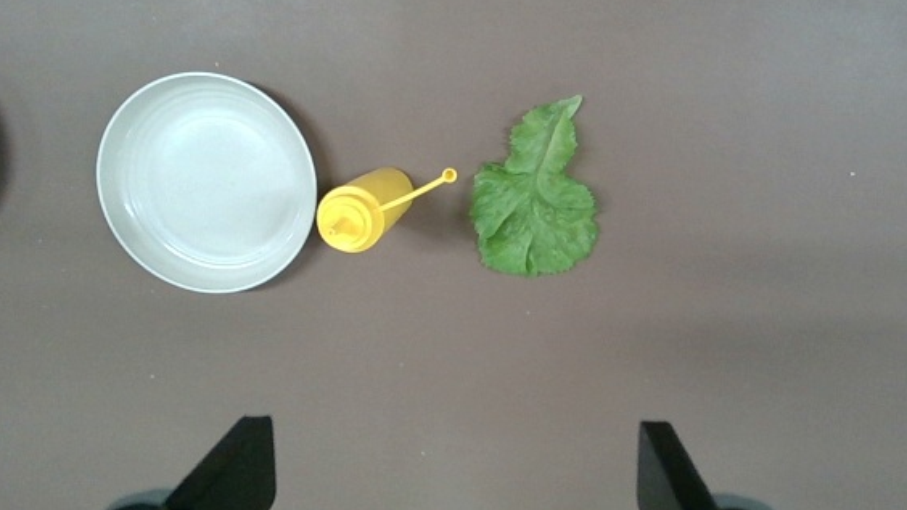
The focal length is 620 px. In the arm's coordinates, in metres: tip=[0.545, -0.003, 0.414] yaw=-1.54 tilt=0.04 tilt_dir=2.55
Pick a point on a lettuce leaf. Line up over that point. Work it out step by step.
Lettuce leaf: pixel (536, 195)
Spot straight below the gripper: (496, 209)
Error right in the picture ≈ 0.035 m
Error up in the picture ≈ 0.012 m
Picture right, in the arm's axes = (cos(yaw), sin(yaw)) = (cos(-1.54), sin(-1.54)) = (0.031, -1.000)
Picture up, in the arm's axes = (-sin(yaw), cos(yaw)) = (1.000, 0.031)
Move = error right · picture right + error up · picture up = 0.035 · (0.031, -1.000) + 0.012 · (1.000, 0.031) = (0.013, -0.035) m
Goal = tip + move = (0.545, -0.003) + (0.013, -0.035) = (0.558, -0.038) m
Distance to move = √(0.013² + (-0.035)²) = 0.037 m
Lined up before the move (within 0.02 m)? 0.037 ≥ 0.02, so no
